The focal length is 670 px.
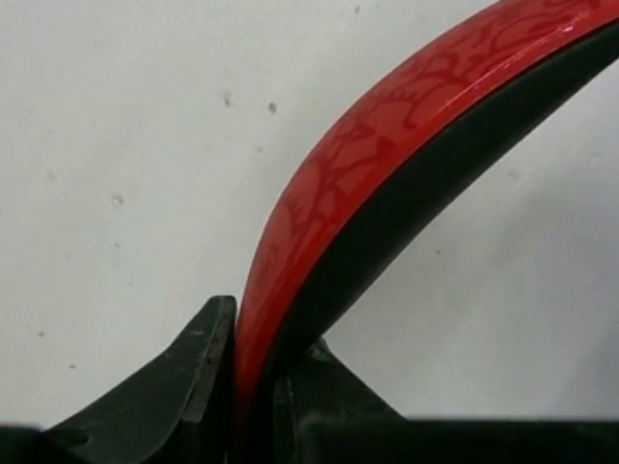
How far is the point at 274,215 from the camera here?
11.2 cm

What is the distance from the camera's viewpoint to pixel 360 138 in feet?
0.331

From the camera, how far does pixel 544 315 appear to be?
1.181 ft

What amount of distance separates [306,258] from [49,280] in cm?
35.0

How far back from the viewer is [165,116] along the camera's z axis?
0.390 meters

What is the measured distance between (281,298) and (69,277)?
13.30 inches

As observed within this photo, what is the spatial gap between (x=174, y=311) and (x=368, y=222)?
0.315 m

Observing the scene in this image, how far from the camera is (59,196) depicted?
403 mm

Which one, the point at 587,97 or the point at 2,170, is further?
the point at 2,170

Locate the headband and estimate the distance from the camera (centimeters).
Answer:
(415, 128), 9.2 centimeters

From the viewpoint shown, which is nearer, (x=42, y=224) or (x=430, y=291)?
(x=430, y=291)

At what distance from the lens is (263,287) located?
102mm

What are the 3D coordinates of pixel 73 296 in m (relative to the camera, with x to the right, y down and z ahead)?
(-0.145, 0.039, 0.405)

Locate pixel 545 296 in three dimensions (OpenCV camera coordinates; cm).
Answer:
(12.5, 3.4, 35.9)

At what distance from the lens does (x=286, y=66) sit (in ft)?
1.236

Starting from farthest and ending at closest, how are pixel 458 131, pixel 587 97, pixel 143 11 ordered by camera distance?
pixel 143 11
pixel 587 97
pixel 458 131

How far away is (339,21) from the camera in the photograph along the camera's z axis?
37.1 centimetres

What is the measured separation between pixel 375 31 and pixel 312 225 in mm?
293
